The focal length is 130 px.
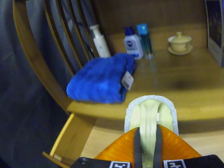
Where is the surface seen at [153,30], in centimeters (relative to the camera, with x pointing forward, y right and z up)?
(42.1, 14.8, 23.3)

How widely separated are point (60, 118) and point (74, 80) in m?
0.756

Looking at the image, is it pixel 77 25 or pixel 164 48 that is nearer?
pixel 77 25

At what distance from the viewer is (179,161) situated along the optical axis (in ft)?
0.189

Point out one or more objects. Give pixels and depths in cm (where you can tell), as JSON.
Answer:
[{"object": "desk", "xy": [206, 87], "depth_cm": 22.3}, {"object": "pale green brush", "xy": [150, 119]}, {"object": "folded blue towel", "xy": [101, 80], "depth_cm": 30.3}]

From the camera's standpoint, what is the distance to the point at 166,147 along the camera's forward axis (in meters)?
0.086

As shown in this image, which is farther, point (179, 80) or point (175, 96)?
point (179, 80)

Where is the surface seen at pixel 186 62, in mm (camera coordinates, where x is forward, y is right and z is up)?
(333, 224, 75)

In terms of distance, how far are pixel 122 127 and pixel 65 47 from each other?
1.049 ft

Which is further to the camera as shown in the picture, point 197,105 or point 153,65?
point 153,65

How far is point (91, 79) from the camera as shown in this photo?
12.52 inches

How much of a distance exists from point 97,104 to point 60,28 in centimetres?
28.0

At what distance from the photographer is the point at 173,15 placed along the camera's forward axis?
0.346 m

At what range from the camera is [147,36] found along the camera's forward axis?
0.373m

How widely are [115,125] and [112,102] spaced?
0.127 m

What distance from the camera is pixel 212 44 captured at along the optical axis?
0.300 metres

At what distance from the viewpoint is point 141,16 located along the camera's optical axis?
0.401 m

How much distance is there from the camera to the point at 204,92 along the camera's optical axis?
216 millimetres
